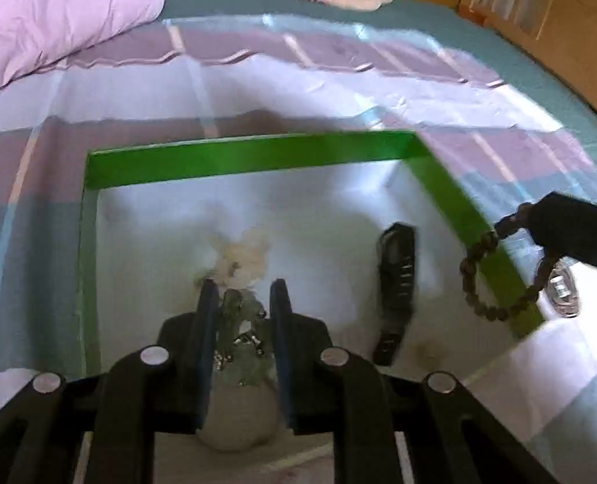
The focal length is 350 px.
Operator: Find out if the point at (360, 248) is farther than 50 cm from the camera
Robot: No.
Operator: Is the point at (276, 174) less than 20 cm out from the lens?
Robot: No.
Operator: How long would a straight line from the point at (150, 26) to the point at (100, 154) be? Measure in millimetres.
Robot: 468 mm.
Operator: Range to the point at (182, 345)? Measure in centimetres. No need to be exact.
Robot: 9 cm.
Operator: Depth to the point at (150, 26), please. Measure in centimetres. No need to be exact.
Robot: 51 cm.
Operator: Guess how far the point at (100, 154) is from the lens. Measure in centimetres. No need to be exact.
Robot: 20 cm.
